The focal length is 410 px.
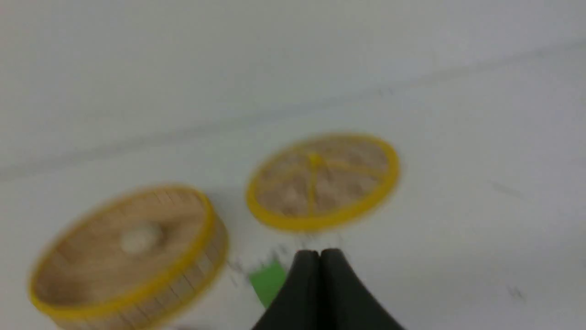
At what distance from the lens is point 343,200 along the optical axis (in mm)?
504

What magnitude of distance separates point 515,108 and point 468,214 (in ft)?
0.696

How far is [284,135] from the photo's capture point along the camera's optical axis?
0.703 m

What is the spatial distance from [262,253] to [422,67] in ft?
1.447

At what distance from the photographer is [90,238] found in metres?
0.561

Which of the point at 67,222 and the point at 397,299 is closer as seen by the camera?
the point at 397,299

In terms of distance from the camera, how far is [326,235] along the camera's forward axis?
0.488 m

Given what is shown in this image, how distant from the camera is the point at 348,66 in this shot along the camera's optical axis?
74.9cm

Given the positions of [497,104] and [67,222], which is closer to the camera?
[497,104]

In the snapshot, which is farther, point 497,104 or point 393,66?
point 393,66

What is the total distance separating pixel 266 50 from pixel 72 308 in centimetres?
50.2

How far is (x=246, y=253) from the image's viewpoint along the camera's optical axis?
19.77 inches

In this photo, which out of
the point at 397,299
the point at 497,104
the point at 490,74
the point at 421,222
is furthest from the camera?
the point at 490,74

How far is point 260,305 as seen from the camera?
43.5 cm

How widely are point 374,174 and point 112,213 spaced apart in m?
0.361

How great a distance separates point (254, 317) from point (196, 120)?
0.495 m

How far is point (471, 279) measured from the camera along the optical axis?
39.2 cm

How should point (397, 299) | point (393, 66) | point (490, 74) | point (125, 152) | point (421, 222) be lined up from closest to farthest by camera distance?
point (397, 299) → point (421, 222) → point (490, 74) → point (393, 66) → point (125, 152)

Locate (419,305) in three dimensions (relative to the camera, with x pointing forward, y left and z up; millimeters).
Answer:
(386, -109, -123)

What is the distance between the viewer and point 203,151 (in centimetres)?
73.6

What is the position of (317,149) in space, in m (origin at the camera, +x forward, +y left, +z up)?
(0.579, -0.021, 0.032)

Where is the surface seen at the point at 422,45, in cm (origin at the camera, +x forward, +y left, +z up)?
(71.0, -20.5, 21.6)

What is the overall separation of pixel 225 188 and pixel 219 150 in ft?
0.395
